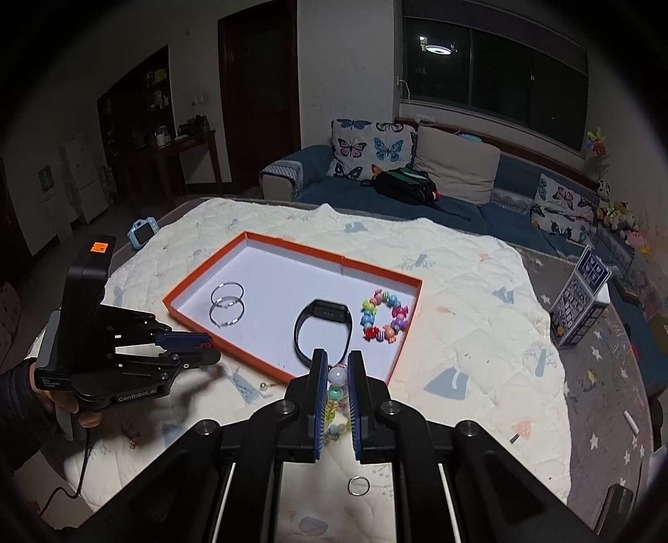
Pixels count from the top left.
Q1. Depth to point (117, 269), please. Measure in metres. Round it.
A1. 0.42

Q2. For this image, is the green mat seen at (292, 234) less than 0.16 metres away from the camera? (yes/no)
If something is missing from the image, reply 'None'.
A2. None

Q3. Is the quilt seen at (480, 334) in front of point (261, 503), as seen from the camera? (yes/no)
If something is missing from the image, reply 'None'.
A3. No

